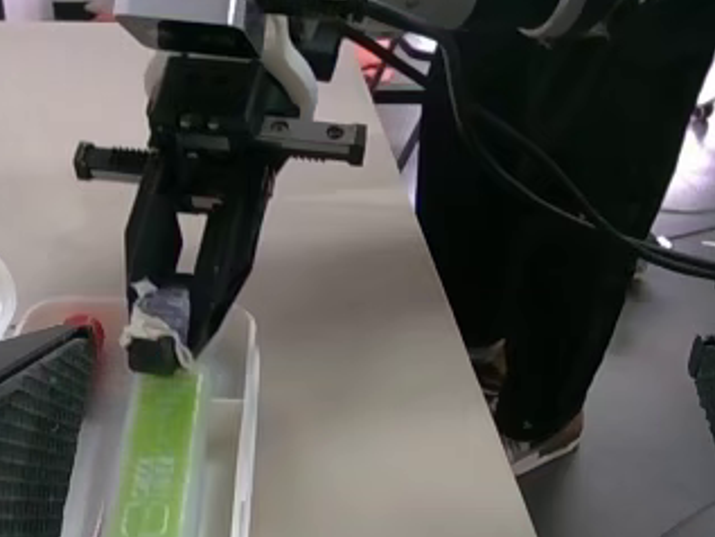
point 506,504 z-depth - 27.5 centimetres
point 271,339 z-depth - 34.8 centimetres
point 215,147 z-depth - 30.2 centimetres
point 260,346 z-depth - 34.2 centimetres
point 280,432 z-depth - 29.6 centimetres
point 691,5 z-depth - 37.2 centimetres
